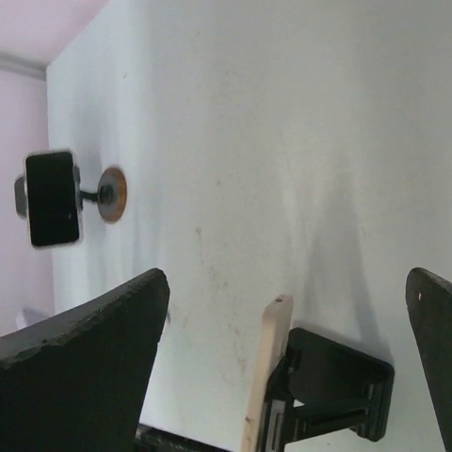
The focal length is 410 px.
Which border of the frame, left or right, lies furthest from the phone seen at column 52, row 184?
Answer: right
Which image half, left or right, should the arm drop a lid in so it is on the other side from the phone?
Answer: right
